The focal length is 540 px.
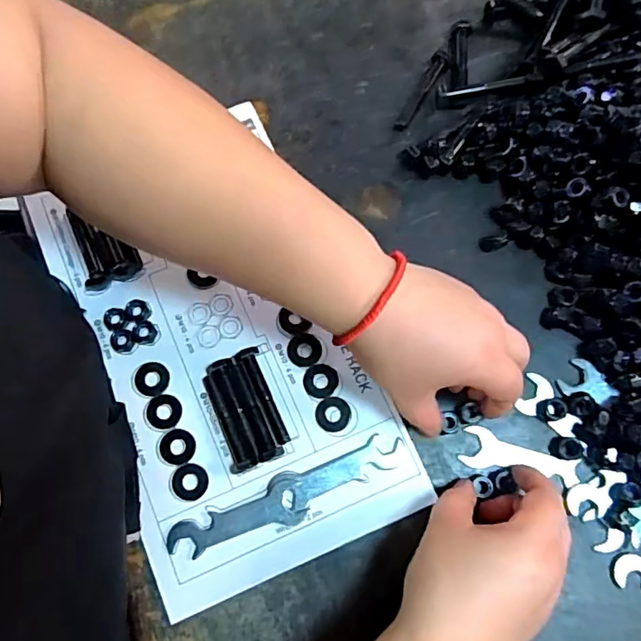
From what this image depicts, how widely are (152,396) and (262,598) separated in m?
0.154

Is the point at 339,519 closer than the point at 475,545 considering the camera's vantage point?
No

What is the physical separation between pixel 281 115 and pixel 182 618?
0.378 m

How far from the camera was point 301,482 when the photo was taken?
35.8 centimetres

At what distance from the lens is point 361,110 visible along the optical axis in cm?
44.9

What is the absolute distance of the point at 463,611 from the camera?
27.2cm

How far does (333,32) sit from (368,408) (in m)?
0.315

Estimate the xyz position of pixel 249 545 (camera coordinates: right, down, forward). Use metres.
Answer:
(-0.047, 0.150, 0.348)

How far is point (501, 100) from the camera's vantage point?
1.425 feet

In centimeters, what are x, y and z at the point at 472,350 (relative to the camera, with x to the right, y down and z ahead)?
(8.5, 1.8, 30.5)

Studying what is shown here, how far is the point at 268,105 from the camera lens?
0.446 m

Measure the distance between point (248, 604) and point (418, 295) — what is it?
226 mm

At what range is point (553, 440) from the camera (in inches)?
14.64

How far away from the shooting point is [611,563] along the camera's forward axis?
1.160 ft

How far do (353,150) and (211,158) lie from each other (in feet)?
0.627

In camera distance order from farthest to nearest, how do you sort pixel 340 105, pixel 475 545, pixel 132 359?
pixel 340 105 > pixel 132 359 > pixel 475 545

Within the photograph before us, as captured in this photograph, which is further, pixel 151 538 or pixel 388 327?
pixel 151 538

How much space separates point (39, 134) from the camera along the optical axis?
0.276 metres

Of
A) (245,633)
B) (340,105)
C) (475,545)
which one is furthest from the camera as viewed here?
(340,105)

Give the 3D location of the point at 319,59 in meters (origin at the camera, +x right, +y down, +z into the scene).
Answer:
(-0.002, -0.215, 0.462)

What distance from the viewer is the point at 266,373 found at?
0.383 metres

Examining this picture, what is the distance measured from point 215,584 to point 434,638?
14.6 centimetres

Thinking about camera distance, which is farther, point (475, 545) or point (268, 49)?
point (268, 49)
